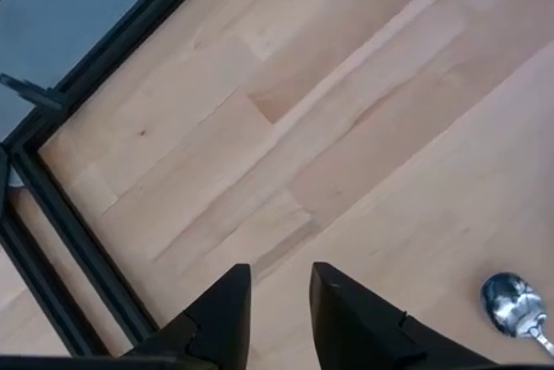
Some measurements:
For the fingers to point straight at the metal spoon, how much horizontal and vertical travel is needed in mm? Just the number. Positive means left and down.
(-180, 100)
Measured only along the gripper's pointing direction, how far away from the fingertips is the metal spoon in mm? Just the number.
140
